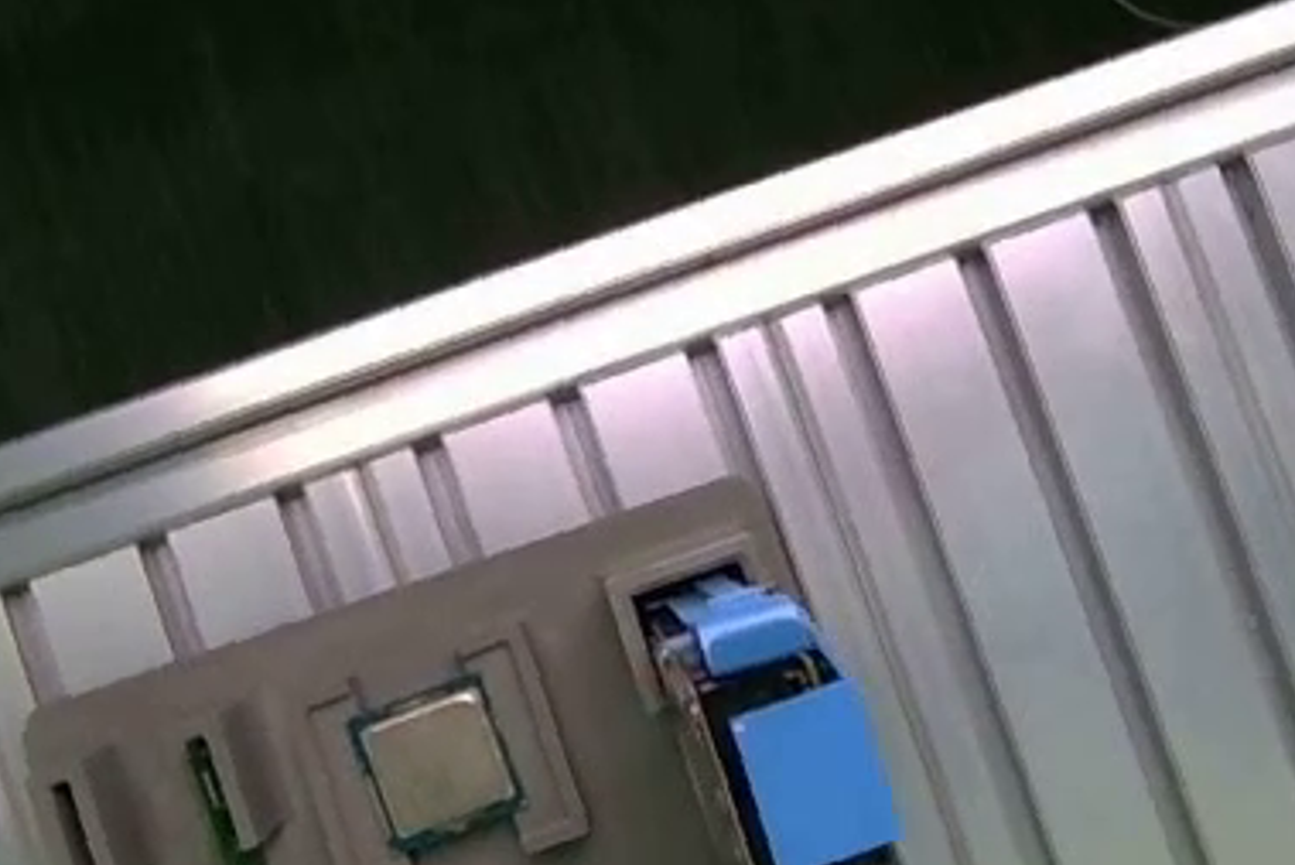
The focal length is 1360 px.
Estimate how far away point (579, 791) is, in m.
0.348
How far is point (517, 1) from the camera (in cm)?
121.5
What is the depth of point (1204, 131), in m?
0.377
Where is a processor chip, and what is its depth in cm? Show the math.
Position in the image: (432, 753)
Opposite edges: (412, 700), (462, 831)
Size in the image = sqrt((462 - 412)**2 + (831 - 700)**2) = 140 px
Physical size ~ 3.6 cm
Depth = focal length * physical size / size in the image = 1360 * 3.6 / 140 = 35.0 cm
